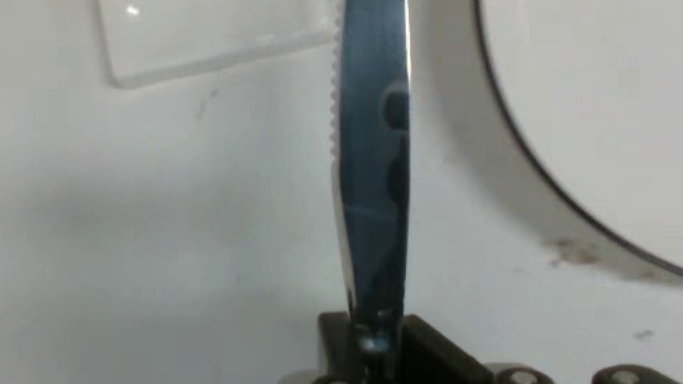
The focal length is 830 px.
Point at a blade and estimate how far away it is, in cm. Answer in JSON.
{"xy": [370, 144], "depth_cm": 16.9}
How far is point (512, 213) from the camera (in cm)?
26.6
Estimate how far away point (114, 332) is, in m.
0.299
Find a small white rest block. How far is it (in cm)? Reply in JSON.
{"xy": [211, 14], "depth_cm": 26.1}
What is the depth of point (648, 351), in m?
0.261
